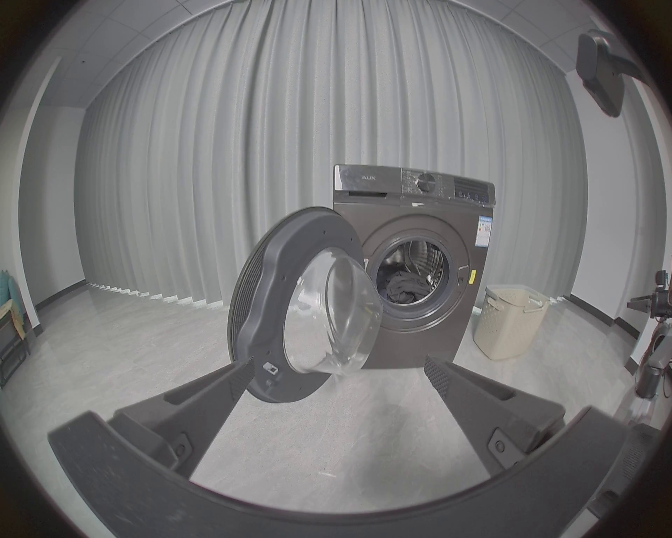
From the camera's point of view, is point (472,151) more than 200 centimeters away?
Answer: No
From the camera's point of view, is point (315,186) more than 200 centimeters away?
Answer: No
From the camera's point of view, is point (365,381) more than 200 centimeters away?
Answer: No
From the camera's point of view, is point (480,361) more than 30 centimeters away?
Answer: Yes
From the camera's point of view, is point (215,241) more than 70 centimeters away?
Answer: Yes
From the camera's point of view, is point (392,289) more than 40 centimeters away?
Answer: Yes
